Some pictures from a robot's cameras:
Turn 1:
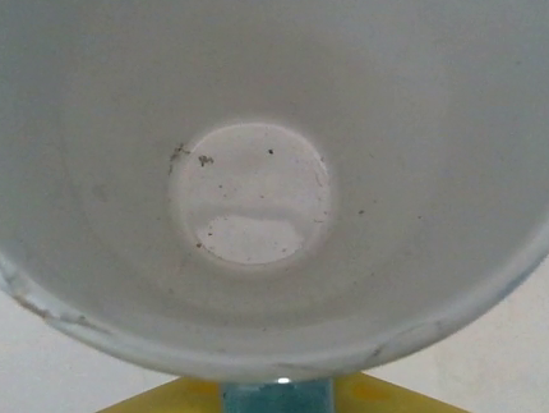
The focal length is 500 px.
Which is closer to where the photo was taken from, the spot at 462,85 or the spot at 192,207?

The spot at 462,85

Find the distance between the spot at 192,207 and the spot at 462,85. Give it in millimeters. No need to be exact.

79 mm

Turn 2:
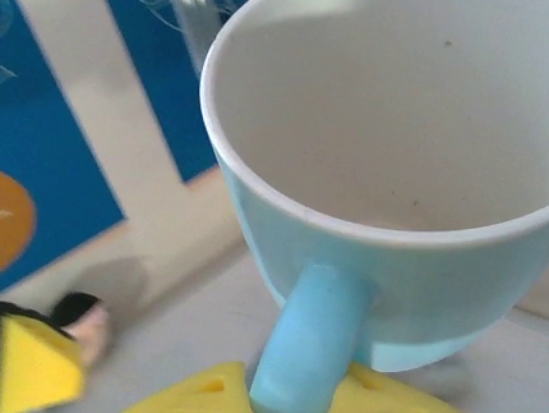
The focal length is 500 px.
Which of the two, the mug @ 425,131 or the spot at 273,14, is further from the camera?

The mug @ 425,131

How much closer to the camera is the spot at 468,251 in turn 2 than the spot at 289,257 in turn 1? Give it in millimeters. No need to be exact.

59 mm

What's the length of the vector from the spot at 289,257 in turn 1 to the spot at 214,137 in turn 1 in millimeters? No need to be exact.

40 mm

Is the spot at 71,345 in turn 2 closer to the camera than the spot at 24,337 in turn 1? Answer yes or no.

No

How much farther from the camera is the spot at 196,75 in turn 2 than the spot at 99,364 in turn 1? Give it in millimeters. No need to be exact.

654 mm

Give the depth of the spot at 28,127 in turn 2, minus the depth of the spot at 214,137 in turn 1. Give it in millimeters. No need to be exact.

528 mm

